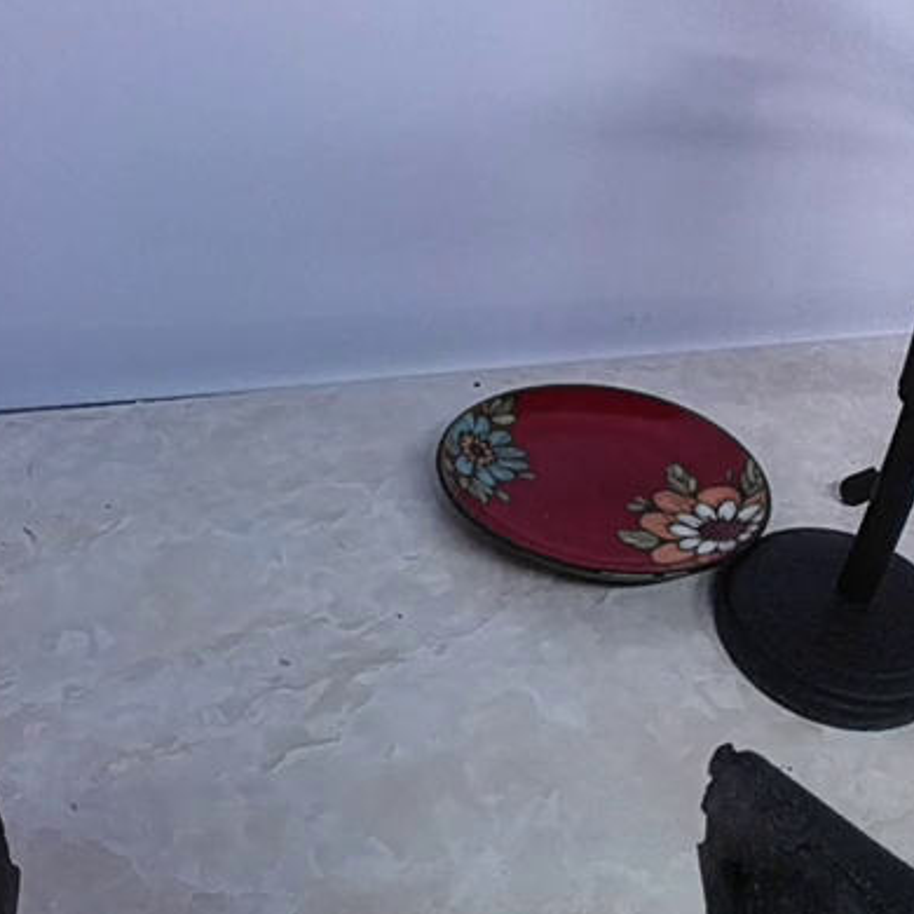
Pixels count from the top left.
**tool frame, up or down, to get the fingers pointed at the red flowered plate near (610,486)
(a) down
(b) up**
(a) down

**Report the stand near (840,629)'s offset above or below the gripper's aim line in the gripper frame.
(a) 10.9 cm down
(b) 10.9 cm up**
(a) 10.9 cm down

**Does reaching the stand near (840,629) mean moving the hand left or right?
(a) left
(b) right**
(b) right

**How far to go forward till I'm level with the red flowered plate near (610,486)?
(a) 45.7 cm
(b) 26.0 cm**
(b) 26.0 cm

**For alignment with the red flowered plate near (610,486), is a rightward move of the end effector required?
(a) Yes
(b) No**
(a) Yes

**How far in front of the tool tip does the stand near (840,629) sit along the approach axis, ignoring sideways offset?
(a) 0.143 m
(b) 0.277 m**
(a) 0.143 m

